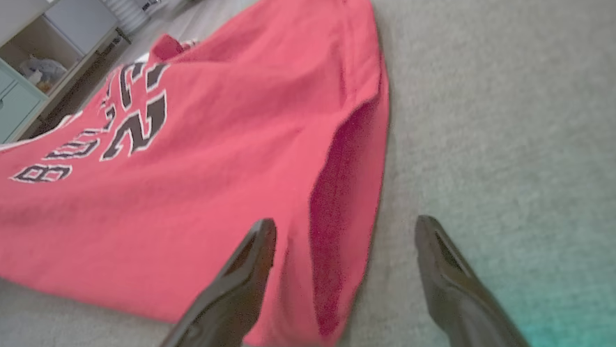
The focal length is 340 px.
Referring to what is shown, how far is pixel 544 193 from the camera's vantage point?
90 mm

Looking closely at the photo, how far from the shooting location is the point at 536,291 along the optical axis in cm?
7.7

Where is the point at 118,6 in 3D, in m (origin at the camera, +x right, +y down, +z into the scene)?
(-1.487, -1.306, 2.914)

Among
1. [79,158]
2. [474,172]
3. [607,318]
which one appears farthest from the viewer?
[79,158]

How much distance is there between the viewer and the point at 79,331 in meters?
0.157

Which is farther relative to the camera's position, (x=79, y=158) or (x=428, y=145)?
(x=79, y=158)

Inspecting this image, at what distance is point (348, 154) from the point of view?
0.433 ft

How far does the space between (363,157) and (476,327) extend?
76 millimetres

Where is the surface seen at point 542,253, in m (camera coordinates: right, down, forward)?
(0.060, 0.020, 0.081)

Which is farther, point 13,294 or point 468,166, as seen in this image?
point 13,294

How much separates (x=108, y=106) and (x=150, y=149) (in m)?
0.118

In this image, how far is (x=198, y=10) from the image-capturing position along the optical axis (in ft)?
7.944

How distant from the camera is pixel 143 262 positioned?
149mm

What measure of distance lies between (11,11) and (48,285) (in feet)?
10.147

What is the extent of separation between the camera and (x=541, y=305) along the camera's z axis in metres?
0.075

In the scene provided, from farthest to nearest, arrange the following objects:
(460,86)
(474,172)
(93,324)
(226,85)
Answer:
(226,85), (93,324), (460,86), (474,172)

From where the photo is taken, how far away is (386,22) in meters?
0.188

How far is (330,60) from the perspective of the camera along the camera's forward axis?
0.165 m

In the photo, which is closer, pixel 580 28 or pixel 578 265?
pixel 578 265

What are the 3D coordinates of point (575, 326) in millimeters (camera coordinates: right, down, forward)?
(61, 35, 69)

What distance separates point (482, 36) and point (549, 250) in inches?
3.89

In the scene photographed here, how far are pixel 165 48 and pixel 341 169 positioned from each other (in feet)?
0.831

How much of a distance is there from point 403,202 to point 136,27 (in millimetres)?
3492
